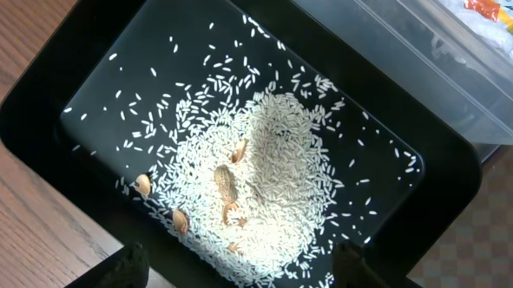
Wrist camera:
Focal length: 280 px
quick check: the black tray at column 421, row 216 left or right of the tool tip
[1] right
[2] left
1
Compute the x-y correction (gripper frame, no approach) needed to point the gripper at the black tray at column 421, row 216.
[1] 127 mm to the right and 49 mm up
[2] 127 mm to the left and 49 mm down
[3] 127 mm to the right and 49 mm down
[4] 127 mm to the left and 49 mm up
3
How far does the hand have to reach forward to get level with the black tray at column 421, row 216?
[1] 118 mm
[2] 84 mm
2
